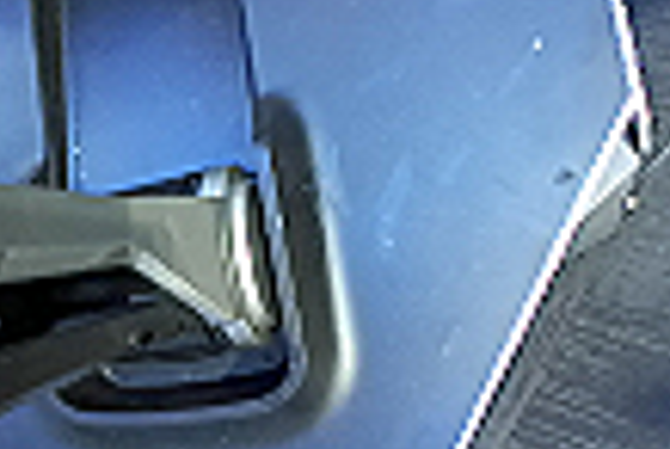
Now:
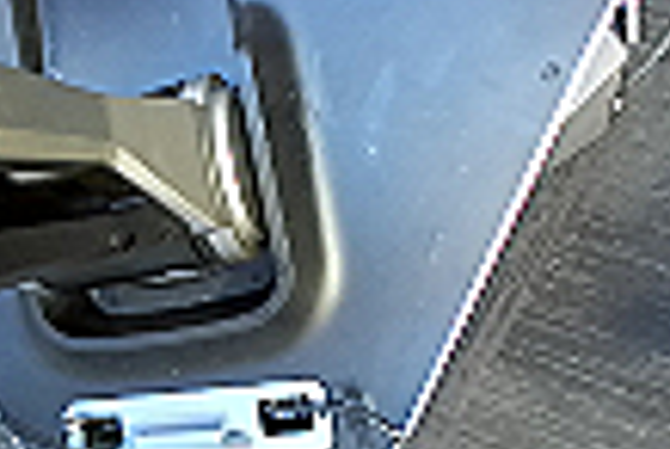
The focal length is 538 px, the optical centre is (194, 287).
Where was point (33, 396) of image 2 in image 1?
out of view
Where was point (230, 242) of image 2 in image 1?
[243, 329]
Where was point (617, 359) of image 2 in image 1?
[634, 446]
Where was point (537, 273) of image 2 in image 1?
[549, 355]
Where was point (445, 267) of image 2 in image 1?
[461, 359]
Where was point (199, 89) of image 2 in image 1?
[218, 182]
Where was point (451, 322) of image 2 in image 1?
[469, 413]
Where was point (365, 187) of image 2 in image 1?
[380, 277]
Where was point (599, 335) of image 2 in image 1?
[615, 420]
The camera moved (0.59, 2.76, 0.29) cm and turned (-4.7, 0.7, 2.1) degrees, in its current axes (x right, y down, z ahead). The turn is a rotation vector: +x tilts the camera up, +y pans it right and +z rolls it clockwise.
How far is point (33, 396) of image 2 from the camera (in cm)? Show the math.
Match in image 1: out of view, so can't triangulate
Estimated depth ≈ 48.5 cm
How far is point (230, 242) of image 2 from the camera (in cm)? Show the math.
Match in image 1: (243, 329)
Lens distortion: small
Corrected for the turn = (243, 329) rotated by (4.7, -0.7, -2.1) degrees = (237, 283)
Disparity in y = 283 - 242 = 41 px
Pixels from centre = 283 - 287 = -4 px
Depth = (focal length × move down - pixels from centre × move ahead) / disparity = (538 × 2.76 - (-4) × 0.29) / 41 = (1484.88 - (-1.16)) / 41 = 1486.04 / 41 = 36.2 cm
